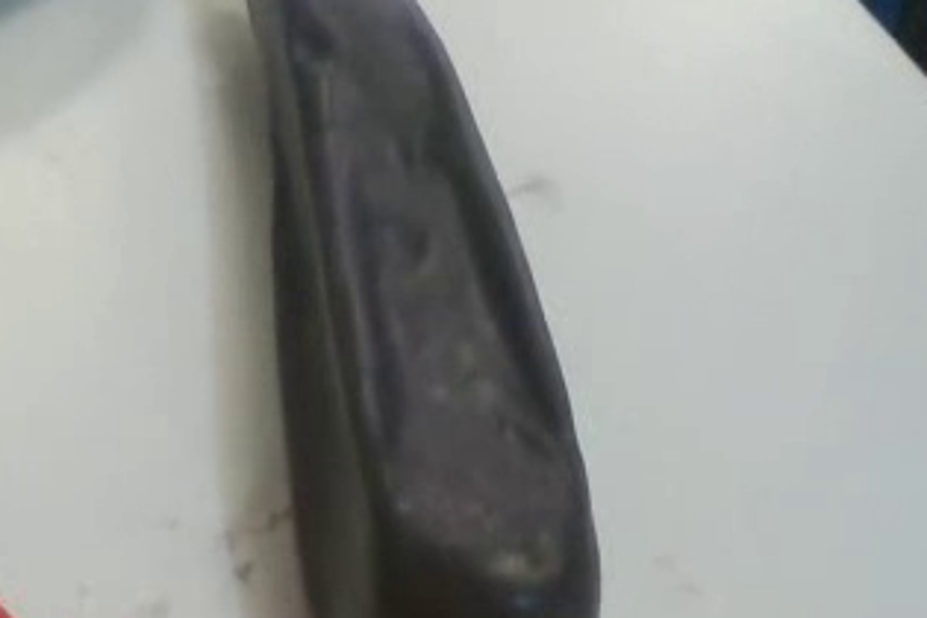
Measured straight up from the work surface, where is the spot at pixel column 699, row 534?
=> 0.000 metres
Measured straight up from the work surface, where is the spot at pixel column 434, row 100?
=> 0.034 metres
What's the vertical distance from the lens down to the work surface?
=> 0.226 metres
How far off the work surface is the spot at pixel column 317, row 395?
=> 0.026 metres
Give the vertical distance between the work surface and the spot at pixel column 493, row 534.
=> 0.037 metres
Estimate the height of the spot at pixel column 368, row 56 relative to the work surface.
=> 0.034 metres
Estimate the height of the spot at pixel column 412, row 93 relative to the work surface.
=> 0.034 metres
